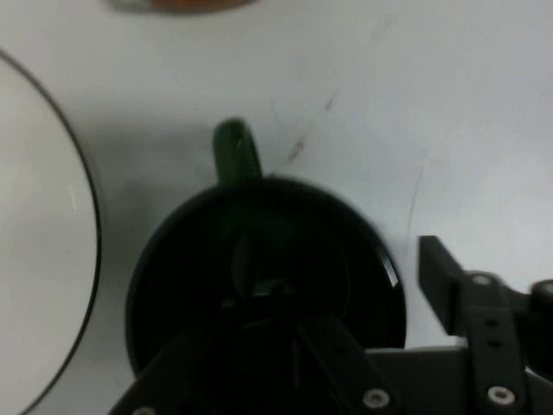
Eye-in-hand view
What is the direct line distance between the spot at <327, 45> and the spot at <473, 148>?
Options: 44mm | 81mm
81mm
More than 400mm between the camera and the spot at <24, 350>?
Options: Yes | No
No
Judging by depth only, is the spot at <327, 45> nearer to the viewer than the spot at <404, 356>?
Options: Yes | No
No
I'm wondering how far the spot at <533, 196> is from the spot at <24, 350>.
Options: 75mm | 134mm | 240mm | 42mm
240mm
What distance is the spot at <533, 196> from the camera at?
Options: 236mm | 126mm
236mm
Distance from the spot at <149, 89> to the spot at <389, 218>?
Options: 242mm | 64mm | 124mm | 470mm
124mm
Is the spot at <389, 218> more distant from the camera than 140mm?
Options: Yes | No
Yes
